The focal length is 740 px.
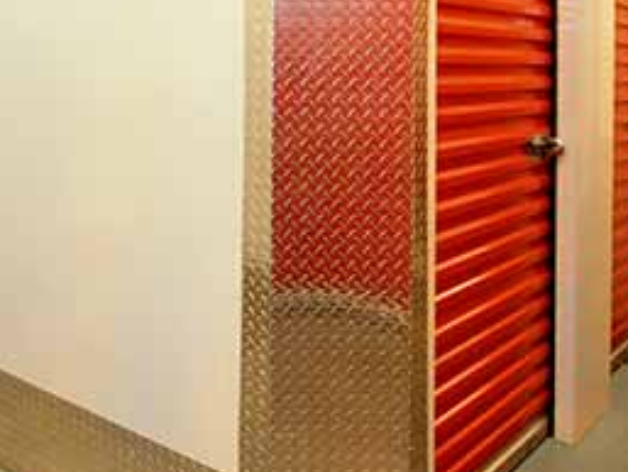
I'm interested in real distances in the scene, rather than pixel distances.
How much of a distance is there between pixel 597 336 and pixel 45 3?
266 centimetres

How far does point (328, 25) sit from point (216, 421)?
1.14 metres

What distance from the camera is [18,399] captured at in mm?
2605

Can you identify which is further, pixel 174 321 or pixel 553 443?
pixel 553 443

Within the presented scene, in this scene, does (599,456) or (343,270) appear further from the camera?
(599,456)

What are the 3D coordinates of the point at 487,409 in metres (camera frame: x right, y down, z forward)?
(0.57, 0.58, 2.93)

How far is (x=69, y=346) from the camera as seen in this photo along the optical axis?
8.03 ft

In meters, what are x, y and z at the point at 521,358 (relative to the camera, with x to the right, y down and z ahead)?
(0.74, 0.44, 3.18)

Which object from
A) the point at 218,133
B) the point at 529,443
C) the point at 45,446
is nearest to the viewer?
the point at 218,133

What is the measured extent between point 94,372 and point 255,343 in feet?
2.16

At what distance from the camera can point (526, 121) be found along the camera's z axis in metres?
3.08

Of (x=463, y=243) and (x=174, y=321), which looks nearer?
(x=174, y=321)

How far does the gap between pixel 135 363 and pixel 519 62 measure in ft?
5.91

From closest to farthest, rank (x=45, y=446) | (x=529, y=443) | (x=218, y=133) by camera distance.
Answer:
(x=218, y=133), (x=45, y=446), (x=529, y=443)

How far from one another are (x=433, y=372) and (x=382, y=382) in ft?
0.96

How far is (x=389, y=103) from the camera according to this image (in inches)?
78.1

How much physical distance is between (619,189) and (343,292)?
8.18ft

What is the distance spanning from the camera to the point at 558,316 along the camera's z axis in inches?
133

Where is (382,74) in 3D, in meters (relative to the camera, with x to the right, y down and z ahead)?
(0.17, -0.42, 1.96)

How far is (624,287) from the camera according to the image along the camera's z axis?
168 inches

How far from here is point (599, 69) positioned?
337 cm

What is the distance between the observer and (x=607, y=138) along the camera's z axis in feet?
11.5

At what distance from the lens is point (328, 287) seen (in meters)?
2.05
